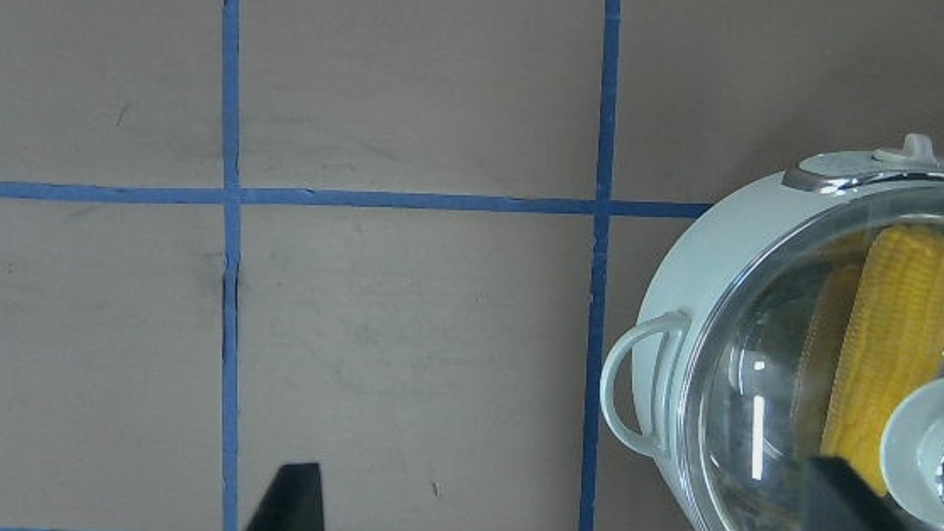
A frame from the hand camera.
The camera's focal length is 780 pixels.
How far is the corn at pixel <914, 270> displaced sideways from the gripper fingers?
212 mm right
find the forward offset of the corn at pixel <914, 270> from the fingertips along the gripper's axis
approx. 259 mm
